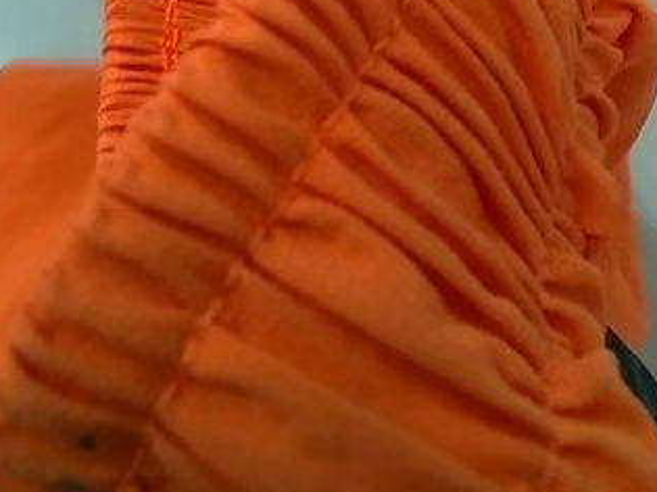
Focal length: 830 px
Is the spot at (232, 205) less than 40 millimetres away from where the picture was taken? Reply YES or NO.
NO
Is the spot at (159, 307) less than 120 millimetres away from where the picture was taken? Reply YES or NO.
YES
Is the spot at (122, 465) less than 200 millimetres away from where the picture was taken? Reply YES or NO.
YES
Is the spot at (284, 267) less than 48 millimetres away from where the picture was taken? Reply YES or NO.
NO
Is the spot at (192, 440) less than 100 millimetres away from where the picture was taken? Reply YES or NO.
YES
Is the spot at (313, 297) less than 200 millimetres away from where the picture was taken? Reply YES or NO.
YES
